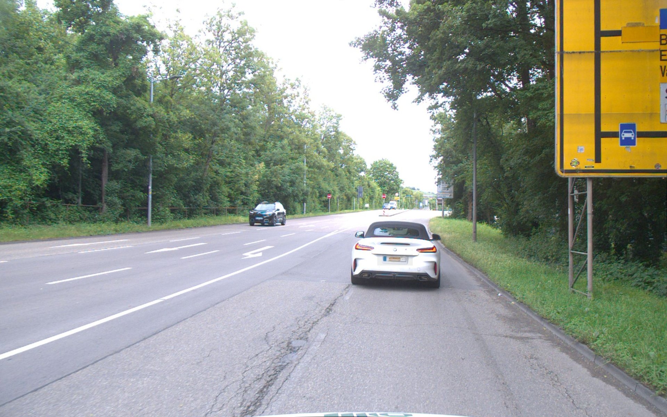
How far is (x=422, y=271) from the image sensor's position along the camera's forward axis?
1061 cm

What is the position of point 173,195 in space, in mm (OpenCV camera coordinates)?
(-10540, -566, 35748)

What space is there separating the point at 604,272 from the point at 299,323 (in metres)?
7.55

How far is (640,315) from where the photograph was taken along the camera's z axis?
22.2 ft

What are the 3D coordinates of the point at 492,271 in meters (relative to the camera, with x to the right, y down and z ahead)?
(3.54, 1.46, 12.90)

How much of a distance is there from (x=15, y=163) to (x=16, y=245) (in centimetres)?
382

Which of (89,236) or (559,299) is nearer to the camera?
(559,299)

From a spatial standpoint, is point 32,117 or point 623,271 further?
point 32,117

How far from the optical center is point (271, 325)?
24.3 feet

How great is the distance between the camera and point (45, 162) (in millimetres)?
22291

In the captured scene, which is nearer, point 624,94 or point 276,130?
point 624,94

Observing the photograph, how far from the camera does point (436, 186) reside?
67.0 metres

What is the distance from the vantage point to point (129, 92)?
27.9m

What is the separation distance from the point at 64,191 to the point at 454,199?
5142 cm

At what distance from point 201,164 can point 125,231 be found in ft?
46.2

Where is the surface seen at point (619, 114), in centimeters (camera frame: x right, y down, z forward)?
(466, -144, 932)

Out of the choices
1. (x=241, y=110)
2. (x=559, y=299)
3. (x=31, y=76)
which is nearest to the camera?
(x=559, y=299)

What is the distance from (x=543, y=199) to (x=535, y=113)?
156 inches

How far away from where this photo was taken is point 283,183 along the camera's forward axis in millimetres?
55874

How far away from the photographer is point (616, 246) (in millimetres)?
16100

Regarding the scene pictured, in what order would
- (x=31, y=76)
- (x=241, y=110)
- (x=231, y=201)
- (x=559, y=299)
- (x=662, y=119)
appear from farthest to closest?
(x=231, y=201) > (x=241, y=110) > (x=31, y=76) > (x=662, y=119) > (x=559, y=299)

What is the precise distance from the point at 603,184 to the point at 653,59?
3888 mm

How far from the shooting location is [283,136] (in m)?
61.3
